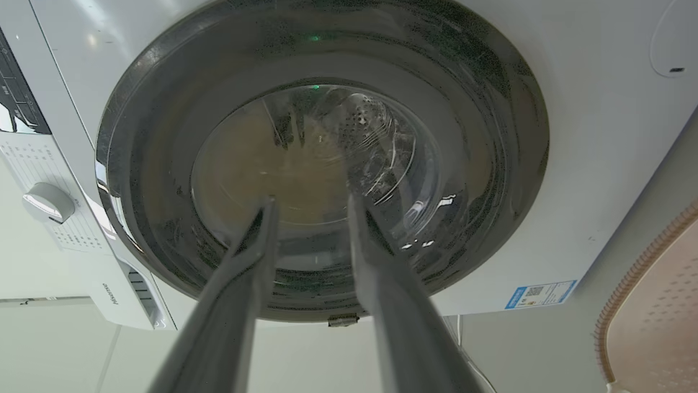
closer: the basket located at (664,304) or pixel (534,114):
pixel (534,114)
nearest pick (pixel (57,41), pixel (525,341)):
pixel (57,41)
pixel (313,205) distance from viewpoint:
50.5cm
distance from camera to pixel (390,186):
50.3cm
